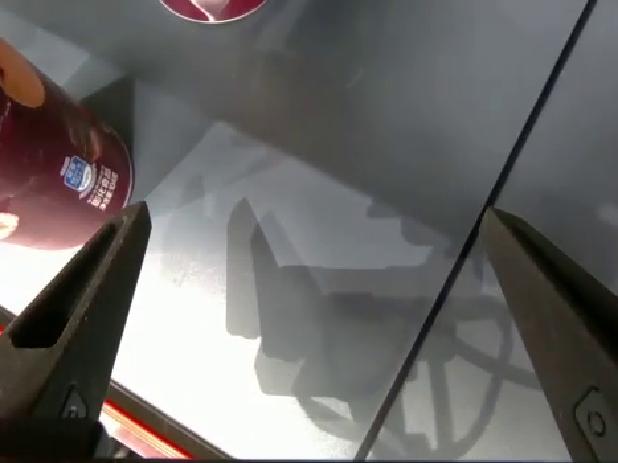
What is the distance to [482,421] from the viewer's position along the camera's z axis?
18.8 cm

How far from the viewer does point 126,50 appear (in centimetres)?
22.6

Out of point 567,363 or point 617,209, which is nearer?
point 567,363

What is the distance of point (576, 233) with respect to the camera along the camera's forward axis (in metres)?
0.21

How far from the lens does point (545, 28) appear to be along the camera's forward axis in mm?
231

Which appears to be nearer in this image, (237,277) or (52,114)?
(52,114)

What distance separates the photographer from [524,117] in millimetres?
220

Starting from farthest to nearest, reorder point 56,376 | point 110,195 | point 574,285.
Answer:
point 110,195 > point 574,285 > point 56,376

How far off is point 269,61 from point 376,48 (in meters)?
0.06

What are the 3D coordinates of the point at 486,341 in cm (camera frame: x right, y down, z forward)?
(7.8, 4.8, 19.5)

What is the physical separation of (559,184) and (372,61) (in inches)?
4.31

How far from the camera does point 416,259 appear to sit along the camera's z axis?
203 millimetres

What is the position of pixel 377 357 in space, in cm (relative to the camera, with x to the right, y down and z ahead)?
(3.0, 5.5, 19.3)

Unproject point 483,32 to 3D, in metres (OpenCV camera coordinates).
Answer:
(0.091, -0.104, 0.230)

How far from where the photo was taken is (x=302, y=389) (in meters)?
0.19

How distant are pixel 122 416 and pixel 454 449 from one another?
14.4 centimetres

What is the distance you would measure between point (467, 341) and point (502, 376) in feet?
0.07

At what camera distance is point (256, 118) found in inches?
8.60

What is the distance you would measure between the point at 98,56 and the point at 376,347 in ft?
0.67

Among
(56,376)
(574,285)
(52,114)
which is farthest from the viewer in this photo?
(52,114)

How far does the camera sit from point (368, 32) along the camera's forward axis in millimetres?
229

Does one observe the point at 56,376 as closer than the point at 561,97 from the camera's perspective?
Yes

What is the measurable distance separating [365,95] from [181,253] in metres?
0.12
